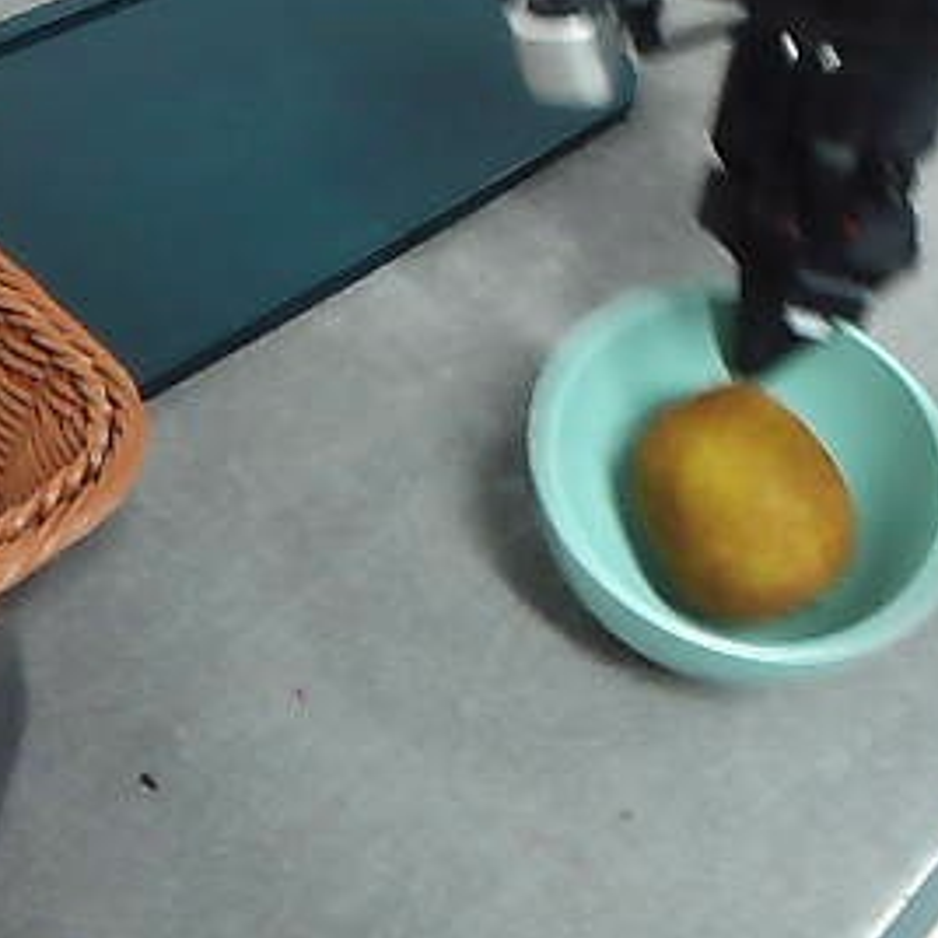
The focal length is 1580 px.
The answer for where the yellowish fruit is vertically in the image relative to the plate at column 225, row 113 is down.
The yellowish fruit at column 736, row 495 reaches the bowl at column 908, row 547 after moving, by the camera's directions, 4.8 cm right, 1.5 cm down and 0.4 cm forward.
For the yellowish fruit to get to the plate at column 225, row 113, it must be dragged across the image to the left.
